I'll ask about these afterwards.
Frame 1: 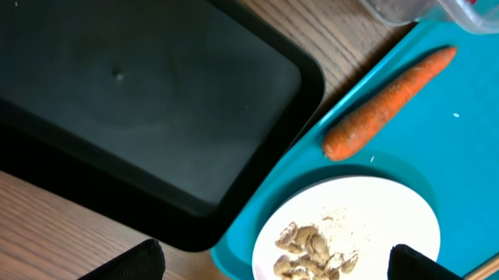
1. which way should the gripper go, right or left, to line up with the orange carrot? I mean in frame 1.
right
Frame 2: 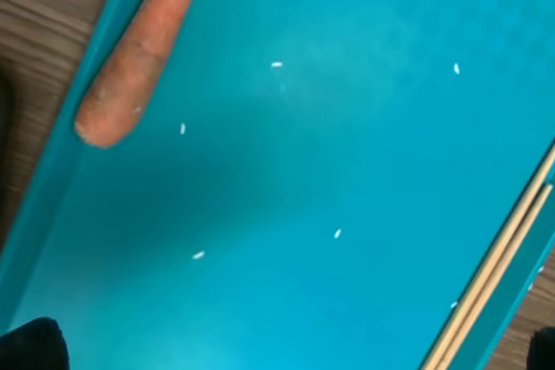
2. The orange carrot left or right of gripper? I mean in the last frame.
left
